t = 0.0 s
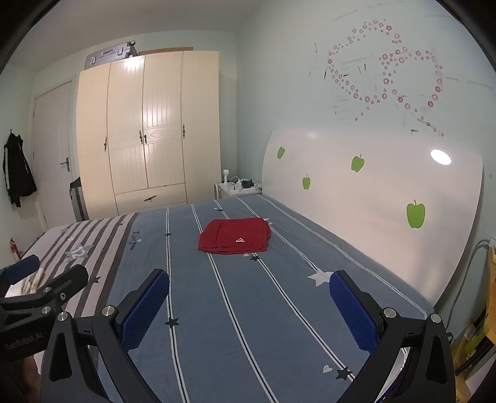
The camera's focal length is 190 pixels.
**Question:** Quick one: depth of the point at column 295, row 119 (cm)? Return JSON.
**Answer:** {"result_cm": 125}

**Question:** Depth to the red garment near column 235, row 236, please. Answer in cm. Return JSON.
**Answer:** {"result_cm": 91}

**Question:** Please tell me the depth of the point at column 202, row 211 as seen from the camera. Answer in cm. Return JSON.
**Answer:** {"result_cm": 122}

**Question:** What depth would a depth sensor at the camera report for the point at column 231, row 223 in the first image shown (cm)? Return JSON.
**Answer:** {"result_cm": 104}

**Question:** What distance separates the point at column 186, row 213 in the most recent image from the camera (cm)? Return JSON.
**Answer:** {"result_cm": 119}

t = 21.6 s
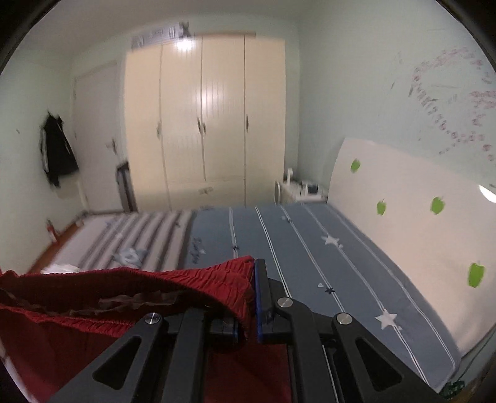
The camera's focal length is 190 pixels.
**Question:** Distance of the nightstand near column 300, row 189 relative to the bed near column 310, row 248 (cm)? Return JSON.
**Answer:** {"result_cm": 72}

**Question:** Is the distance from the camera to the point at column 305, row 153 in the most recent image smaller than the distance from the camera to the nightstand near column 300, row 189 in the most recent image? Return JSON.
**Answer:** {"result": false}

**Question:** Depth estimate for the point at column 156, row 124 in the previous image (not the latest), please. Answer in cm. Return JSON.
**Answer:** {"result_cm": 156}

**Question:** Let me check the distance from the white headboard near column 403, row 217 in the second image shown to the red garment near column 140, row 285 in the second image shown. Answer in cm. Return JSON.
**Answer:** {"result_cm": 101}

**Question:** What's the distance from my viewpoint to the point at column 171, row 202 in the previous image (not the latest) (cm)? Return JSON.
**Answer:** {"result_cm": 189}

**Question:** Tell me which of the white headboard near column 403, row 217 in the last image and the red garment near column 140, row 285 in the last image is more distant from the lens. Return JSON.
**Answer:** {"result": "white headboard"}

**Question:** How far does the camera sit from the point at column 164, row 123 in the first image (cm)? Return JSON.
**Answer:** {"result_cm": 159}

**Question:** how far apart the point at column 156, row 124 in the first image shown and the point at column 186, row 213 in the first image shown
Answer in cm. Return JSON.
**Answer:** {"result_cm": 107}

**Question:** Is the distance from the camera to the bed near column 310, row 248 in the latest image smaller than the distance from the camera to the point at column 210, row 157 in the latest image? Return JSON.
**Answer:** {"result": true}

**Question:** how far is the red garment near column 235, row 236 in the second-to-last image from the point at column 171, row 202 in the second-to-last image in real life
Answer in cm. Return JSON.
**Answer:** {"result_cm": 124}

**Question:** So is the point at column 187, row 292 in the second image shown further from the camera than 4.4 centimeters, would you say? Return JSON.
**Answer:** {"result": true}

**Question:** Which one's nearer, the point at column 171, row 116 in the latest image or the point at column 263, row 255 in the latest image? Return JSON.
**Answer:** {"result": "point at column 263, row 255 in the latest image"}

